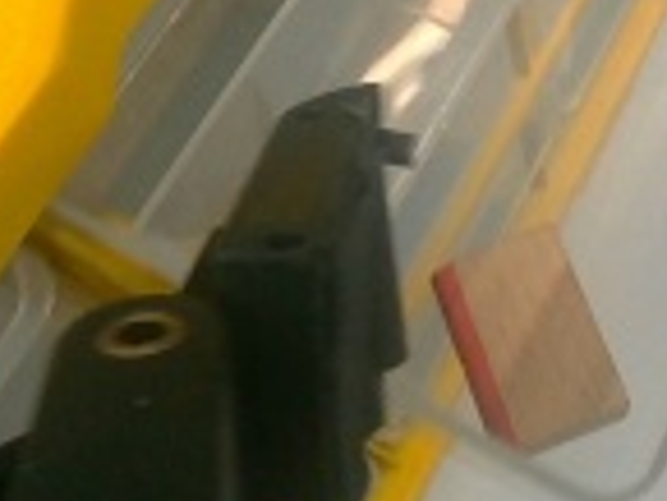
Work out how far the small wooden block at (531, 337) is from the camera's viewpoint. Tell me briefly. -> Its depth is about 0.178 meters.
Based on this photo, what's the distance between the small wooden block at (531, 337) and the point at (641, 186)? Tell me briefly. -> They're about 0.255 meters apart.
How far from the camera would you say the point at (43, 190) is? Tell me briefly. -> 0.119 meters from the camera.
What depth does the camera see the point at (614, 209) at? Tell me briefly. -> Close to 0.411 meters.
